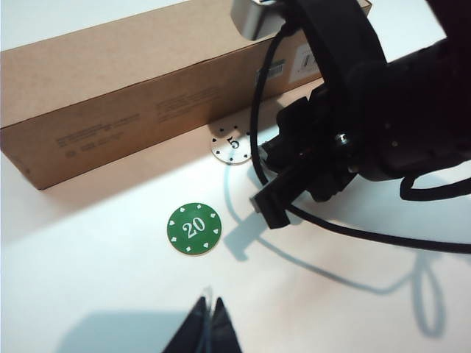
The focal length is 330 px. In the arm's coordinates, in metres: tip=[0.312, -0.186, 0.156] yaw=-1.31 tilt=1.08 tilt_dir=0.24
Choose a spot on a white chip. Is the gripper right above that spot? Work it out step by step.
White chip: pixel (232, 143)
Where the gripper would land: below the image
Gap right in the image ≈ 0.004 m
Gap up in the image ≈ 0.155 m
Image right, in the arm's axes = (cos(yaw), sin(yaw)) = (cos(-1.31), sin(-1.31)) = (0.258, -0.966)
Image up, in the arm's axes = (-sin(yaw), cos(yaw)) = (0.966, 0.258)
Move = gap right · image right + gap up · image up = 0.004 · (0.258, -0.966) + 0.155 · (0.966, 0.258) = (0.151, 0.036) m
Target = tip + move = (0.312, -0.186) + (0.151, 0.036) = (0.463, -0.150) m
Distance to move = √(0.151² + 0.036²) = 0.155 m
Lined up (within 0.02 m)? 0.155 ≥ 0.02, so no
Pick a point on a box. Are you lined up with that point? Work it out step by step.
Box: pixel (111, 95)
Where the gripper would land: below the image
Gap right in the image ≈ -0.072 m
Gap up in the image ≈ 0.136 m
Image right, in the arm's axes = (cos(yaw), sin(yaw)) = (cos(-1.31), sin(-1.31)) = (0.258, -0.966)
Image up, in the arm's axes = (-sin(yaw), cos(yaw)) = (0.966, 0.258)
Move = gap right · image right + gap up · image up = -0.072 · (0.258, -0.966) + 0.136 · (0.966, 0.258) = (0.113, 0.105) m
Target = tip + move = (0.312, -0.186) + (0.113, 0.105) = (0.425, -0.081) m
Distance to move = √(0.113² + 0.105²) = 0.154 m
Lined up (within 0.02 m)? 0.154 ≥ 0.02, so no
